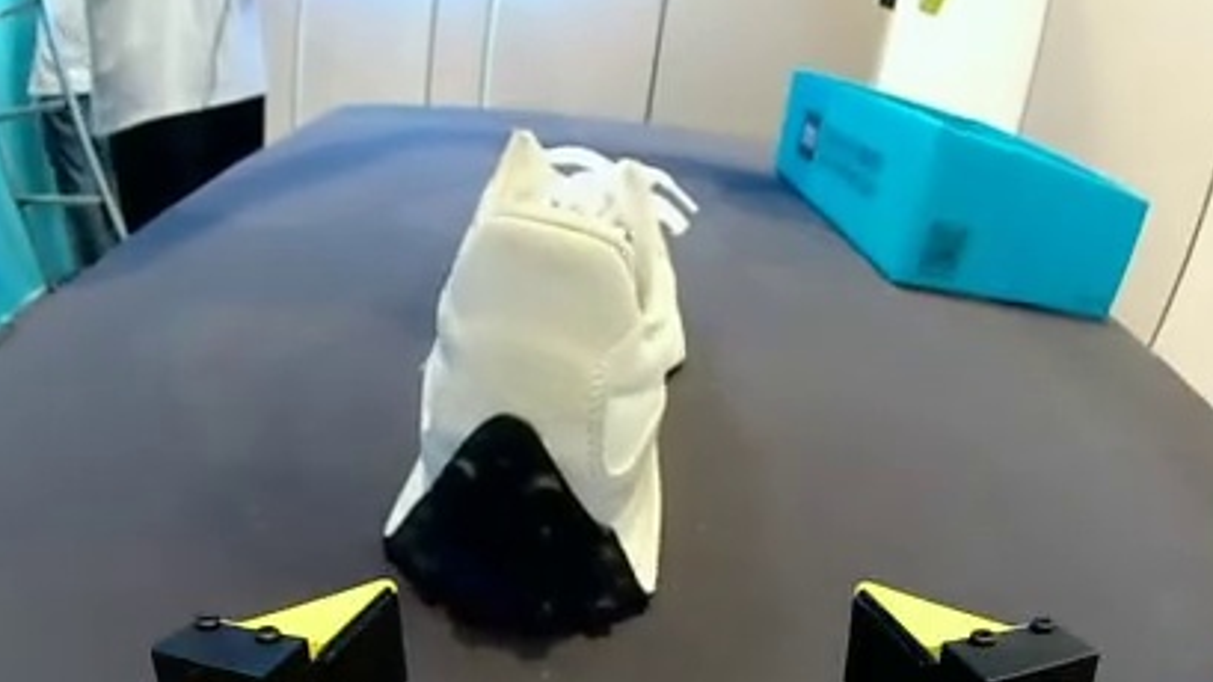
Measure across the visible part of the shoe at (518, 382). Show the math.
True span: about 6.4 cm
Edges: (431, 361), (662, 417)
Span in the image = sqrt((662 - 431)^2 + (417 - 361)^2) = 238 px
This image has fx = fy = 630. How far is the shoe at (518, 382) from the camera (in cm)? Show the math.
Distance from the camera = focal length * true span / span in the image = 630 * 6.4 / 238 = 16.9 cm
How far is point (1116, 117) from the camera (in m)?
1.52
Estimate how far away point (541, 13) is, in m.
1.69
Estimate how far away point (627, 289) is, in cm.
14.6
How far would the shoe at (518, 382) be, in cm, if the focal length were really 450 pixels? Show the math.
Distance from the camera = focal length * true span / span in the image = 450 * 6.4 / 238 = 12.1 cm
